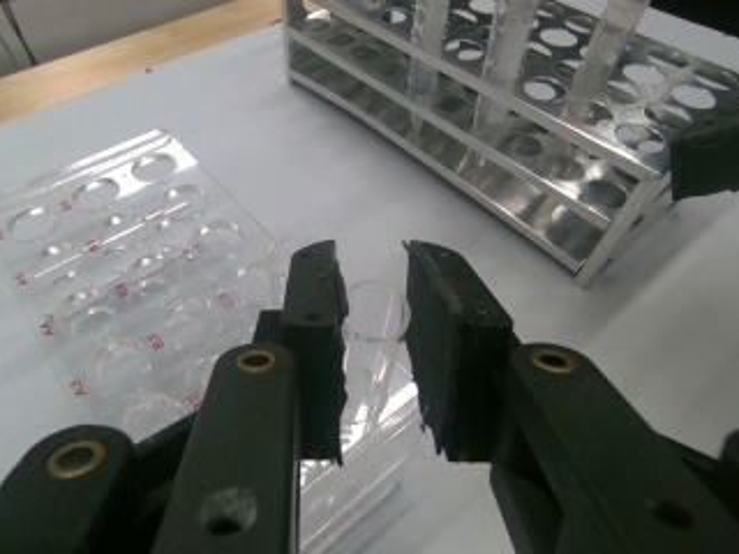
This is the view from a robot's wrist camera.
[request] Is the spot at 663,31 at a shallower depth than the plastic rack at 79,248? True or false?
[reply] False
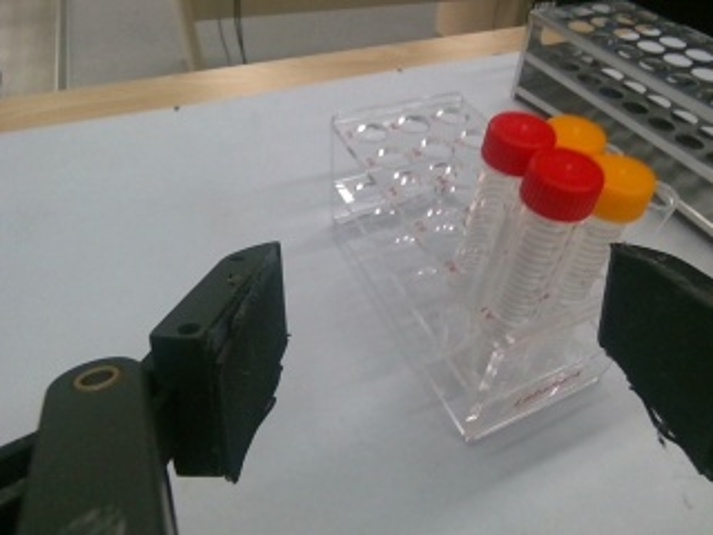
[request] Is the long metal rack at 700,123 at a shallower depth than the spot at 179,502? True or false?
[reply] False
